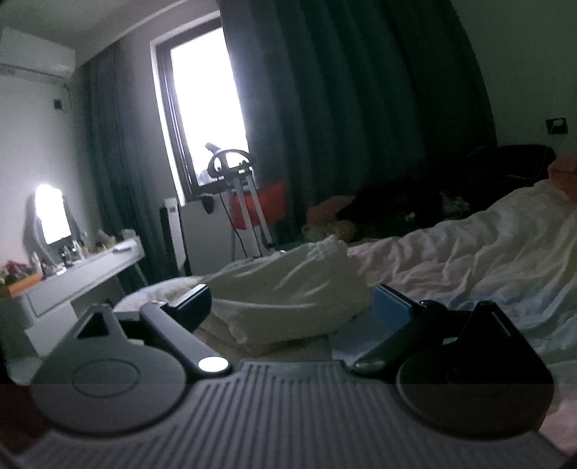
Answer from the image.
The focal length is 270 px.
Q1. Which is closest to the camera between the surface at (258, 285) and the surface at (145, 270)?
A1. The surface at (258, 285)

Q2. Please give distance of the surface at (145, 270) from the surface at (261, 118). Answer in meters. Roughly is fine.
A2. 1.5 metres

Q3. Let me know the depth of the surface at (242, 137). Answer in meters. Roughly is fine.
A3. 1.9 metres

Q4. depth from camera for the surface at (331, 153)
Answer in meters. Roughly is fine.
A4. 1.7 metres

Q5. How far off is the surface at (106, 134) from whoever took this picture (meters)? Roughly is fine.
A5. 1.7 metres

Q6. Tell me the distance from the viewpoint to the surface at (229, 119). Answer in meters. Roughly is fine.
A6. 1.8 metres

